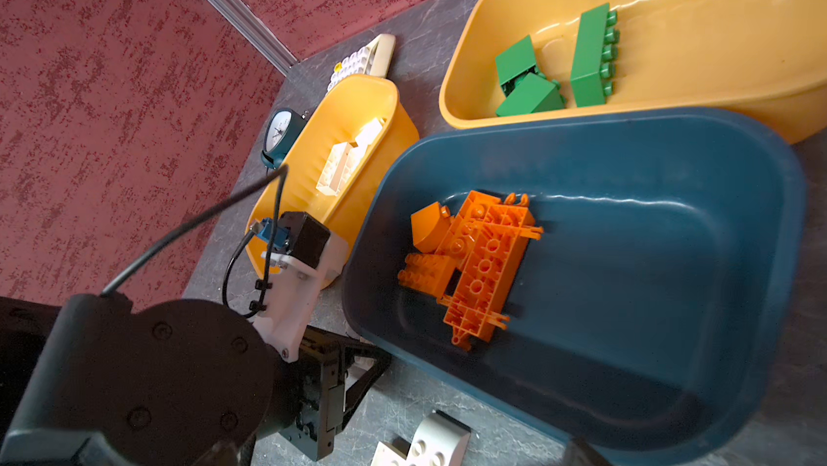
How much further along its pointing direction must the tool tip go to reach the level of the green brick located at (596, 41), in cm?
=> It's 22.9 centimetres.
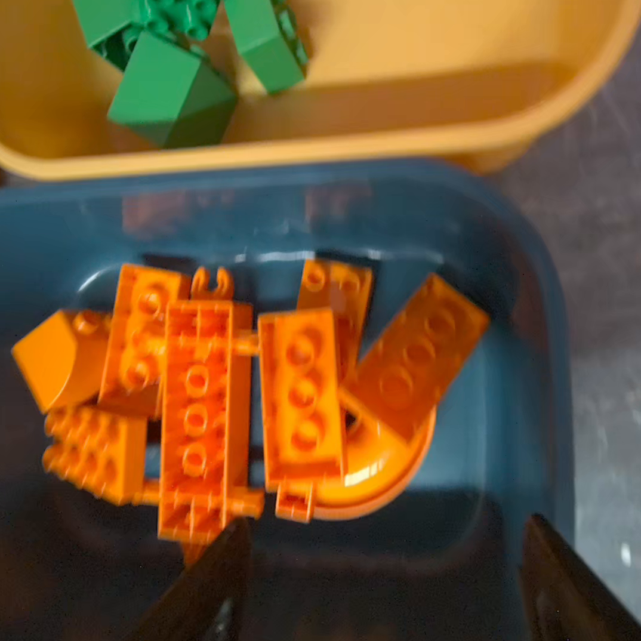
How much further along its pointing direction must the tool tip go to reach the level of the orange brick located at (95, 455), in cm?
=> It's 7.2 centimetres.
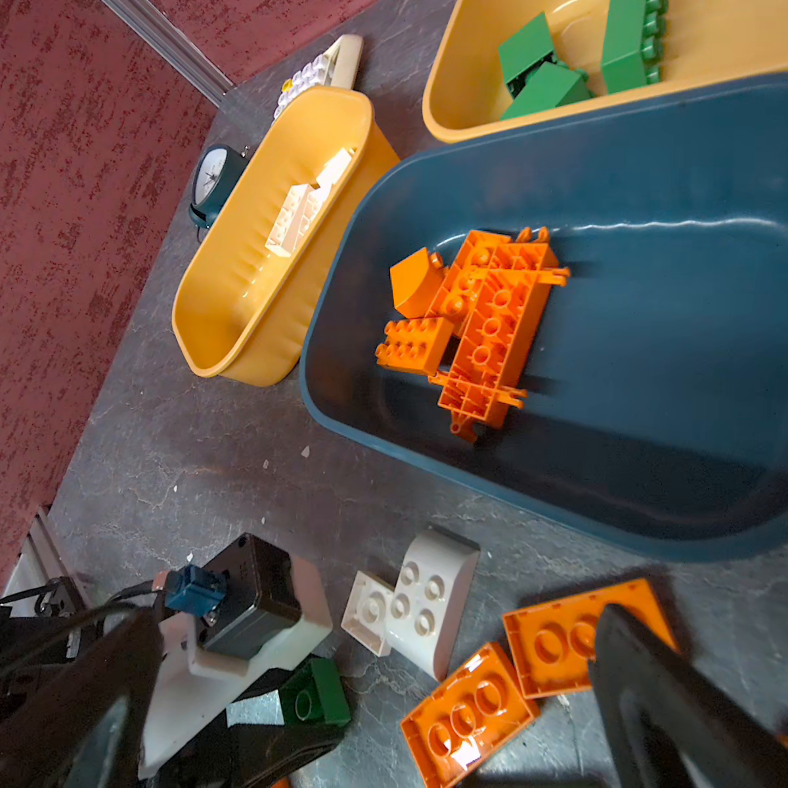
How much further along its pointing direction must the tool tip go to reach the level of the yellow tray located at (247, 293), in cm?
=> It's 40.3 centimetres.
